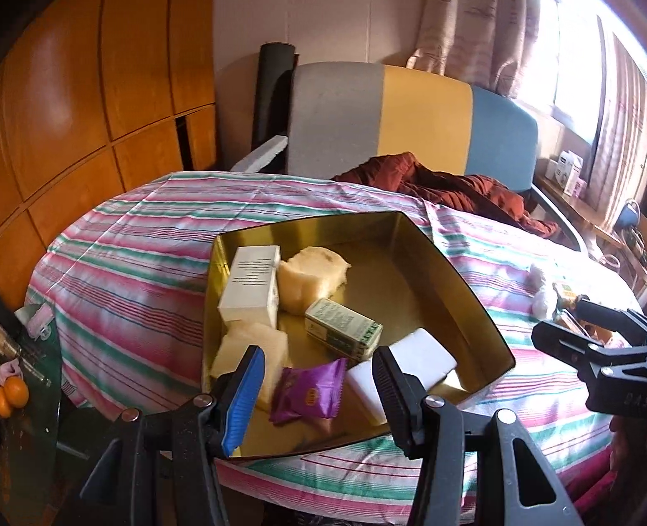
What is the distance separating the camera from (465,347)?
0.826ft

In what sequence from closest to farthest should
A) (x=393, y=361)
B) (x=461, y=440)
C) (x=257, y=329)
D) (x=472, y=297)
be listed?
(x=461, y=440), (x=393, y=361), (x=257, y=329), (x=472, y=297)

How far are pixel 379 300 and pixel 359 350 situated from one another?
3.80 inches

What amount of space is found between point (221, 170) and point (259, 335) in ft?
4.585

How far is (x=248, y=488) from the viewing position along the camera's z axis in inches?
5.78

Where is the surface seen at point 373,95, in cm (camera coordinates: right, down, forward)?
(20.4, -68.1, 86.3)

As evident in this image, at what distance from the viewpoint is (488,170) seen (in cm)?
88.8

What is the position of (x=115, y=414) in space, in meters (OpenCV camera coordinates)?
(-0.226, 0.158, 0.171)

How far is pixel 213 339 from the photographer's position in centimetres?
21.8

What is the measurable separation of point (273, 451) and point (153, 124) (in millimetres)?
1139

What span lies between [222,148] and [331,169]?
72.6 cm

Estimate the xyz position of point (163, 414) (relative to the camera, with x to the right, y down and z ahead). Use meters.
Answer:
(-0.055, 0.051, 0.064)

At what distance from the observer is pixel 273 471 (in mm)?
160

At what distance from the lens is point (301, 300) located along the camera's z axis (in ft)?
0.899

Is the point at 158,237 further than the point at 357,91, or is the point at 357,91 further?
the point at 357,91

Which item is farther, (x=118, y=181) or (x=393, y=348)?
(x=118, y=181)

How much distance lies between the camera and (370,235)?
383mm

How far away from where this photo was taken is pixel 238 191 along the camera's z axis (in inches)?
21.21

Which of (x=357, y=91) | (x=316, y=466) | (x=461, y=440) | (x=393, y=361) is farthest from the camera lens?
(x=357, y=91)

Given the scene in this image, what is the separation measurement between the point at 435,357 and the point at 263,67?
128.8 cm

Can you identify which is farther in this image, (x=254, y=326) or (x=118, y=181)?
(x=118, y=181)

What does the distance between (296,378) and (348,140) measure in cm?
98.8

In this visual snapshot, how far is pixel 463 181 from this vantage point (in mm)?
612
